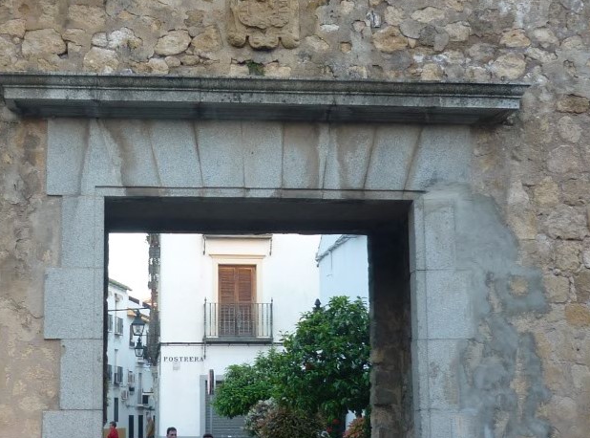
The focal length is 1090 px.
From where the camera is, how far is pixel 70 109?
21.1ft

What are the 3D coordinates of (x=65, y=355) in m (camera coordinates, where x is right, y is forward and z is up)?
(-1.34, 6.29, -0.79)

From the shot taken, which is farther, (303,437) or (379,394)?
(303,437)

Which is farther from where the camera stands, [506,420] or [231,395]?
[231,395]

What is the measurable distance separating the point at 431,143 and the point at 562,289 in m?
1.19

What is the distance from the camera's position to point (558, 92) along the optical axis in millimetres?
6952

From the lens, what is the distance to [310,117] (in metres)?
6.71

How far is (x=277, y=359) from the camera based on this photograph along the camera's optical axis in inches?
641

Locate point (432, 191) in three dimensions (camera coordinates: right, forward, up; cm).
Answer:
(85, 681, 17)

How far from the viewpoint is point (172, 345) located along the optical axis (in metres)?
28.4

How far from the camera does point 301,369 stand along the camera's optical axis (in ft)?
50.8

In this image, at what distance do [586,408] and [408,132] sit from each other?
1.99 metres

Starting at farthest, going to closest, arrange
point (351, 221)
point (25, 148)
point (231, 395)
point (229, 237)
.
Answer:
1. point (229, 237)
2. point (231, 395)
3. point (351, 221)
4. point (25, 148)

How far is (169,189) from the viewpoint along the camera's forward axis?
6.62 metres

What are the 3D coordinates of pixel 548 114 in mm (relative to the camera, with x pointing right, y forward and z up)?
(1576, 6925, 649)

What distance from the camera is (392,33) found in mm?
6867

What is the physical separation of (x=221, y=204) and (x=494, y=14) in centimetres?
208

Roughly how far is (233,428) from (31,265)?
2148 cm

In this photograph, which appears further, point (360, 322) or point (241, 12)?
point (360, 322)

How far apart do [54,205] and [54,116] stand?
1.74 feet

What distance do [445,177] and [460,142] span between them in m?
0.24

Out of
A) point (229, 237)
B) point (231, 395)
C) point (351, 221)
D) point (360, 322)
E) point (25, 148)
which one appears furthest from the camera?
point (229, 237)

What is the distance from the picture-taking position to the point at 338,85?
6570mm
